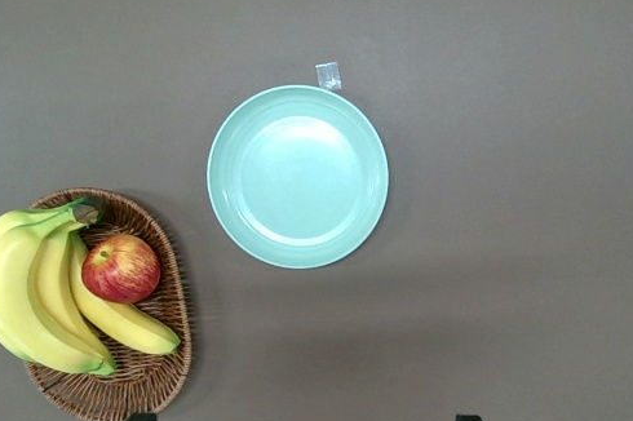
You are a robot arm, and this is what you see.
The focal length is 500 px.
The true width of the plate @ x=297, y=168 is 19 centimetres.
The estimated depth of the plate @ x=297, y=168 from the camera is 56 centimetres.
